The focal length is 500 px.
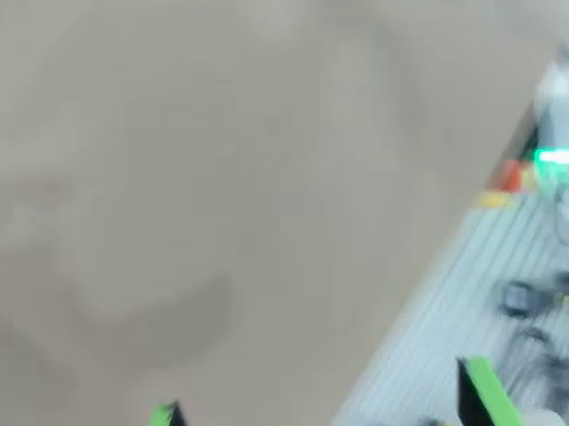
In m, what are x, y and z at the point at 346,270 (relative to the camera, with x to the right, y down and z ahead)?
(0.046, 0.043, 0.371)

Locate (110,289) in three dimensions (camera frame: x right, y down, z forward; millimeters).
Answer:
(-97, 42, 266)

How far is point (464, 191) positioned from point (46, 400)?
1.289ft

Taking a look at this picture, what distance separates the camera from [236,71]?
0.310 meters

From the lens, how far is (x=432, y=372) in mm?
627

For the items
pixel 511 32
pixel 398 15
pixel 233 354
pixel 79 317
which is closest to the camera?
pixel 79 317

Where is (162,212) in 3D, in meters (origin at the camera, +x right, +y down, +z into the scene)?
(-0.070, -0.001, 0.285)

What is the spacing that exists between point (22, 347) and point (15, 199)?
0.078 meters

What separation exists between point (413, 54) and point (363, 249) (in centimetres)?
17.4

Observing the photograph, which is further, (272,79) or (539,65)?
(539,65)

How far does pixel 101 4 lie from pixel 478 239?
1.899 ft

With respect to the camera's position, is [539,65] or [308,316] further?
[539,65]

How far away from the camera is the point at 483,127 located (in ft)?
1.563

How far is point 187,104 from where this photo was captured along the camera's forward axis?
0.292 meters

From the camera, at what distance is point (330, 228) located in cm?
36.0

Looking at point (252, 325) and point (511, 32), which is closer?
point (252, 325)

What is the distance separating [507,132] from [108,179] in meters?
0.423

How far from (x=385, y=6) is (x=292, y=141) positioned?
0.154 meters

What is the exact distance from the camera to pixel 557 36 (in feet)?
1.952

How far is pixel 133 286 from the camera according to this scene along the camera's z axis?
27.5cm

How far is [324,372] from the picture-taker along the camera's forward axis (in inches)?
14.22

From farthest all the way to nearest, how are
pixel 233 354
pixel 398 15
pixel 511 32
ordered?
pixel 511 32 → pixel 398 15 → pixel 233 354

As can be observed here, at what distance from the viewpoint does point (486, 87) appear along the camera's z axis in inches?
18.87
